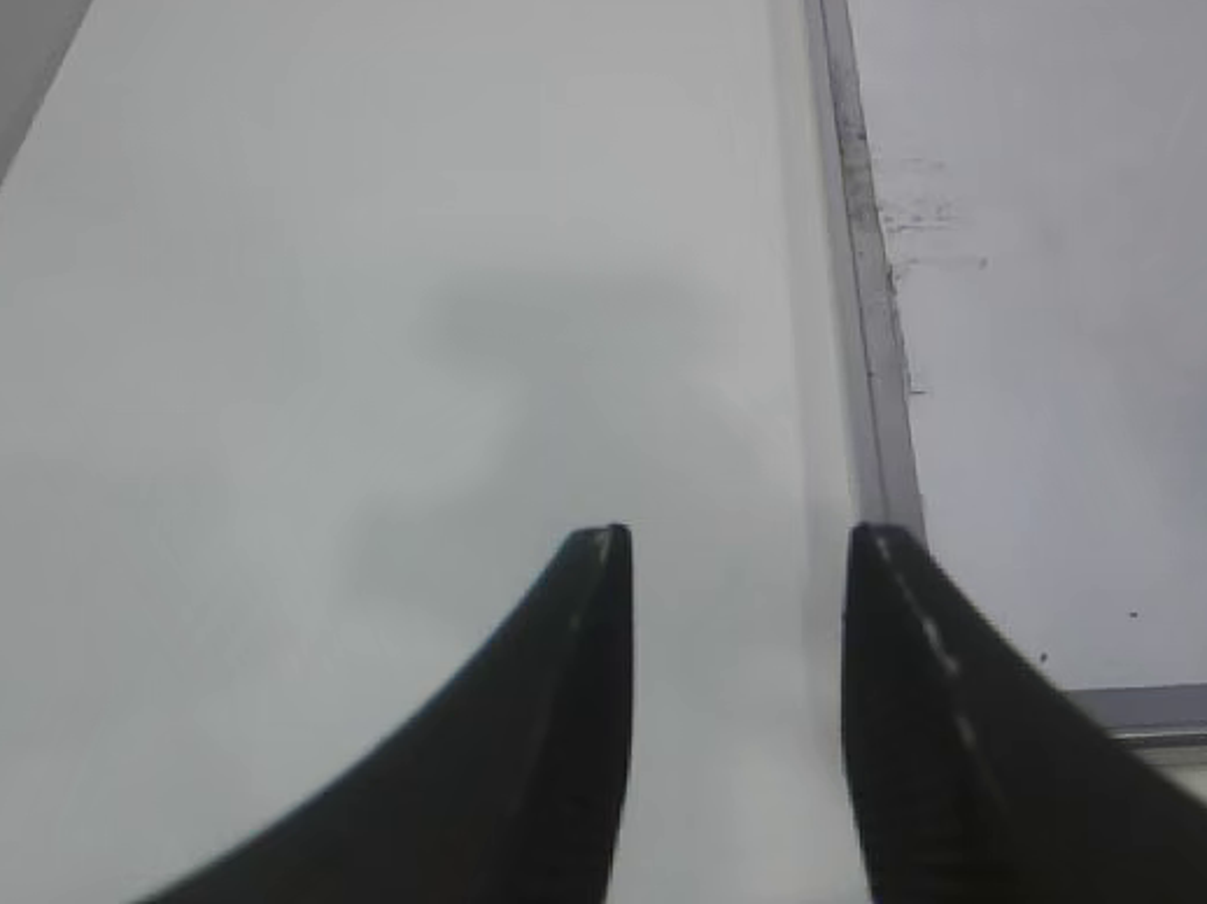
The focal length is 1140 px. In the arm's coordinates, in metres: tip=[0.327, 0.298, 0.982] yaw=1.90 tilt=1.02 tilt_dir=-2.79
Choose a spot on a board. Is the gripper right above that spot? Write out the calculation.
Board: pixel (1180, 250)
Where the gripper would land: below the picture
Offset right in the picture ≈ 0.145 m
Offset up in the picture ≈ 0.209 m
Picture right, in the arm's axes = (cos(yaw), sin(yaw)) = (cos(1.90), sin(1.90)) = (-0.323, 0.946)
Picture up, in the arm's axes = (-sin(yaw), cos(yaw)) = (-0.946, -0.323)
Move = offset right * picture right + offset up * picture up = 0.145 * (-0.323, 0.946) + 0.209 * (-0.946, -0.323) = (-0.245, 0.070) m
Target = tip + move = (0.327, 0.298) + (-0.245, 0.070) = (0.082, 0.368) m
Length of the move = sqrt((-0.245)^2 + 0.070^2) = 0.255 m
Lined up (within 0.02 m)? 0.255 >= 0.02, so no
